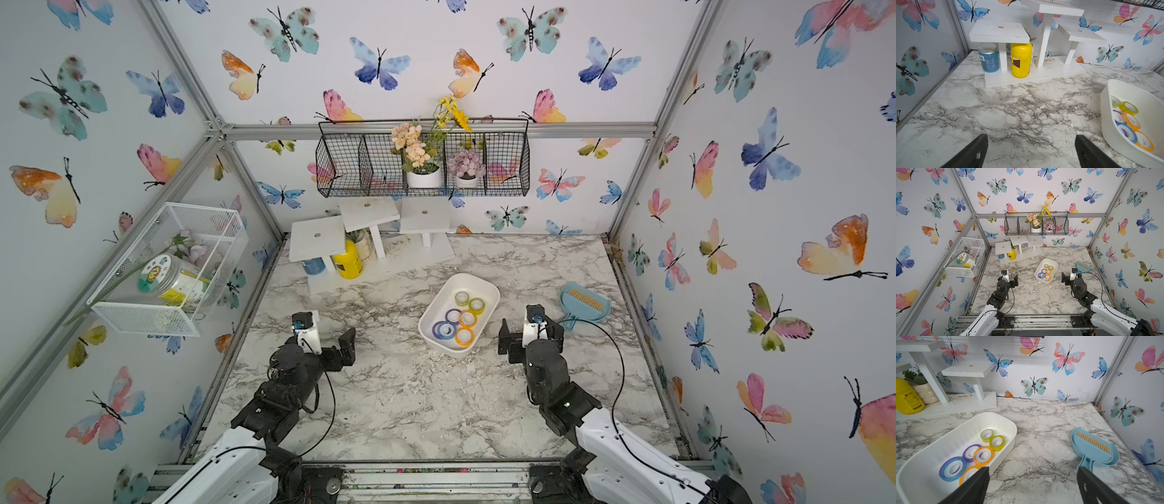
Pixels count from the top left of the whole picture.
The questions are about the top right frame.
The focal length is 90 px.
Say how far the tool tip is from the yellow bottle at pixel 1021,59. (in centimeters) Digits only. 24.6
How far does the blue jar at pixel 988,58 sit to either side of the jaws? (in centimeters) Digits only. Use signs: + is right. -14.5
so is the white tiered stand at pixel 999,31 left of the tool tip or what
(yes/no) yes
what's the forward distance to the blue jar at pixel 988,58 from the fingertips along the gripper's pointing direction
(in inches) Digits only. 10.4
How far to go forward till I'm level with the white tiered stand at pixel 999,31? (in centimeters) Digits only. 23.7
